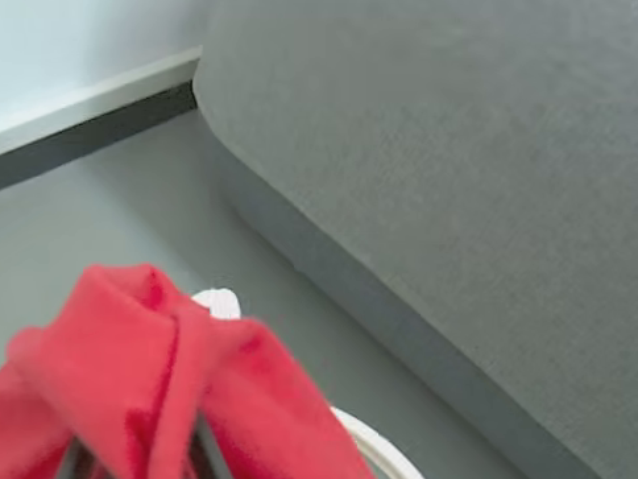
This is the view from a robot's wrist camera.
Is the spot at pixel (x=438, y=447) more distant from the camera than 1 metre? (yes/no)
no
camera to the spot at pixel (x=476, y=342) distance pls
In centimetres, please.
44.4 centimetres
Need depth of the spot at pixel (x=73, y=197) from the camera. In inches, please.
22.2 inches
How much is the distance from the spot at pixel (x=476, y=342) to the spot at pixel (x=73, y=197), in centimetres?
35.4 centimetres
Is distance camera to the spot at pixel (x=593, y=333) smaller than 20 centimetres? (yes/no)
no
